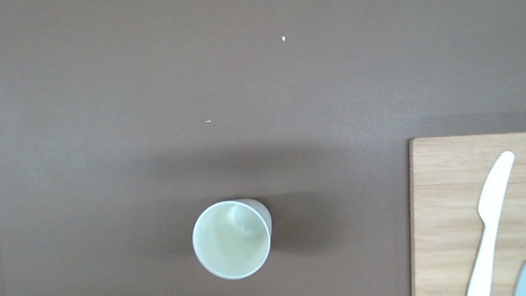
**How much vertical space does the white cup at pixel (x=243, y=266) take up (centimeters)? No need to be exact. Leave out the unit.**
7

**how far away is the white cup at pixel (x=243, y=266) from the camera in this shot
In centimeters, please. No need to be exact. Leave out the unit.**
36

